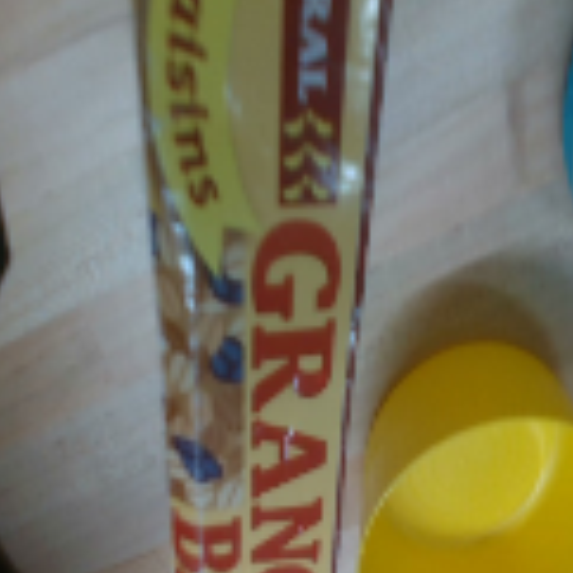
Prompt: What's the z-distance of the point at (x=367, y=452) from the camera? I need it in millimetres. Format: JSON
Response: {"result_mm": 262}

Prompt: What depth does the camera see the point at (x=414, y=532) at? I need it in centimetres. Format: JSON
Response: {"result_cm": 28.8}

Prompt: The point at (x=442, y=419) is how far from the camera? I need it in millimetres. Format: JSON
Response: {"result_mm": 229}

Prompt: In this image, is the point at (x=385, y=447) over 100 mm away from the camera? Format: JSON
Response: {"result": true}

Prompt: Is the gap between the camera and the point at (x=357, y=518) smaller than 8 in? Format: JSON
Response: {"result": false}

